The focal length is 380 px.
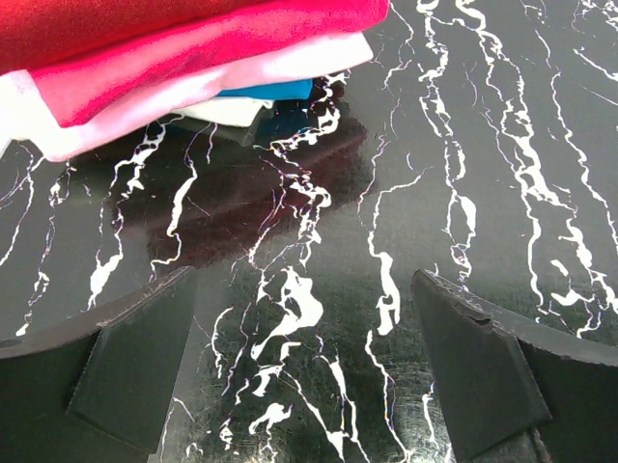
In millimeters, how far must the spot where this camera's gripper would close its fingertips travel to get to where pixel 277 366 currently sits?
80

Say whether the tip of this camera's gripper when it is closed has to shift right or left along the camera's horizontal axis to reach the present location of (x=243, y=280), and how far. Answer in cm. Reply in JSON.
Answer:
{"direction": "left", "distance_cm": 3.9}

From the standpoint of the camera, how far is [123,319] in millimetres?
93

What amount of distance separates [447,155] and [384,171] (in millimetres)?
50

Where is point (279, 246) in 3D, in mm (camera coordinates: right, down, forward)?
(-20, 7, 243)

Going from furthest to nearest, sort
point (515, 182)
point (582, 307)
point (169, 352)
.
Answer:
1. point (515, 182)
2. point (582, 307)
3. point (169, 352)

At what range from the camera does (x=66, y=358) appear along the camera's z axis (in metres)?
0.07

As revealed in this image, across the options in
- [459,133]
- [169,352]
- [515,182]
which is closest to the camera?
[169,352]

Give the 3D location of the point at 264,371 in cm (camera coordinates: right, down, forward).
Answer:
(-2.5, 7.5, 20.5)

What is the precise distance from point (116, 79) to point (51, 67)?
28 millimetres

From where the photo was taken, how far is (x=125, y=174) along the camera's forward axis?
27.3 cm

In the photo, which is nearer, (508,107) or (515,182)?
(515,182)

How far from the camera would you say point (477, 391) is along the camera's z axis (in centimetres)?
9.7

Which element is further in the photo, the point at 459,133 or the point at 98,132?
the point at 459,133

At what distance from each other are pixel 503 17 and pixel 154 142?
345 millimetres

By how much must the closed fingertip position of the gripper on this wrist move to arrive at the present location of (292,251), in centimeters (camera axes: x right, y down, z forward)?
(-1.0, -0.9, 9.2)

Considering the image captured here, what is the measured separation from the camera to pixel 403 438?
18.8 cm

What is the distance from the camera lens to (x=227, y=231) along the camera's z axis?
24.8 centimetres

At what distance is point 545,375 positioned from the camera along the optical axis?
0.07m

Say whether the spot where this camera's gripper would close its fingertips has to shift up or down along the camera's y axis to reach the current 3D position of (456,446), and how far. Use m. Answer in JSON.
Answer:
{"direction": "down", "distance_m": 0.043}

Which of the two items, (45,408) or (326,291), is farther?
(326,291)

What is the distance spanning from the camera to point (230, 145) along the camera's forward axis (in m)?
0.28

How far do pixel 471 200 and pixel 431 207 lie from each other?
30mm

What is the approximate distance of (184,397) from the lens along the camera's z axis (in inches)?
7.84

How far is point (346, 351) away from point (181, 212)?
143 millimetres

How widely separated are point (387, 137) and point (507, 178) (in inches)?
3.57

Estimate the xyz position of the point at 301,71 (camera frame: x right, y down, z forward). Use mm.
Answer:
(-6, -109, 251)
